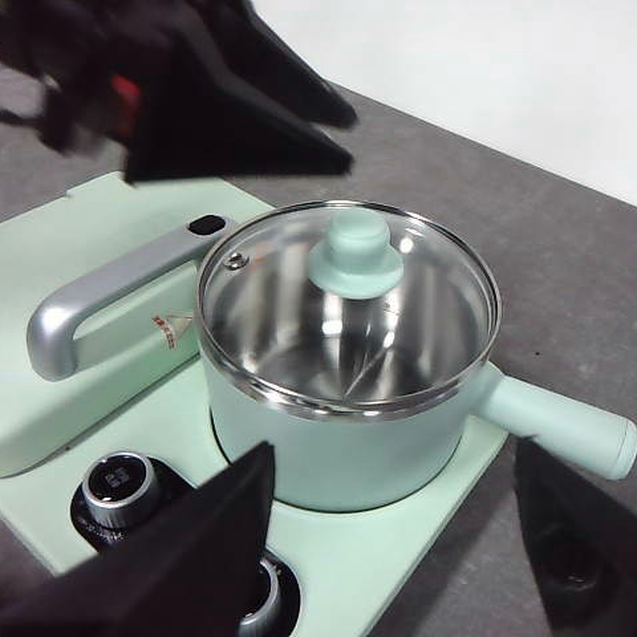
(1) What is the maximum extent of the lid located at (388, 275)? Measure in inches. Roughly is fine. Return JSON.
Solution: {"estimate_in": 6}
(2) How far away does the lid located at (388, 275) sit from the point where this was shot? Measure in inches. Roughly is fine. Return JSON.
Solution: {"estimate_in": 12}
